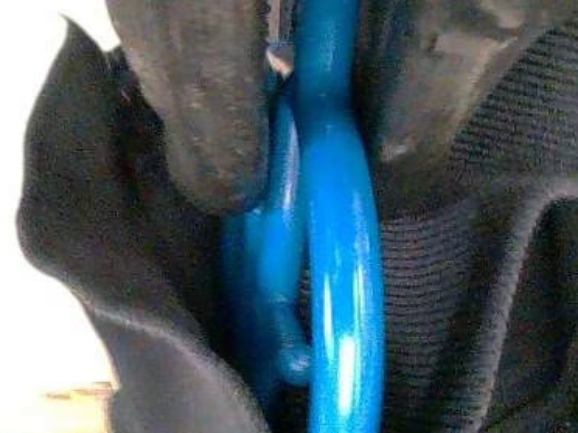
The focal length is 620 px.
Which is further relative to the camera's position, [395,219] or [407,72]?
[395,219]

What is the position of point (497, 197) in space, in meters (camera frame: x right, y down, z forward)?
(0.028, -0.003, 0.085)

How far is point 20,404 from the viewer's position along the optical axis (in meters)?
1.037

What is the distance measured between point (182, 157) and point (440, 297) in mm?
38

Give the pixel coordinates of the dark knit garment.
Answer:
(574, 218)

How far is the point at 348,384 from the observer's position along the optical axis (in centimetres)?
7.1

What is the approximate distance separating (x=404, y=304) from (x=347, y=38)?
3.6 centimetres

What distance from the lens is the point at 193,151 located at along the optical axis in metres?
0.076

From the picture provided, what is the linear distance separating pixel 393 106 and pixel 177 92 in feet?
0.077

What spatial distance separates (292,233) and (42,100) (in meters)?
0.037

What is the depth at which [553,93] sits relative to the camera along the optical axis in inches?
3.12

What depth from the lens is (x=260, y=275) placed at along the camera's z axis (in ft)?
0.302

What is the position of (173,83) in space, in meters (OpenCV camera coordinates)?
(-0.012, -0.014, 0.065)

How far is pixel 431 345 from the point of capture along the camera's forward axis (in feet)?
0.271

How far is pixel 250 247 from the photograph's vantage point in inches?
3.67

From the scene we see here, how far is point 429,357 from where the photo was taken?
0.270 feet
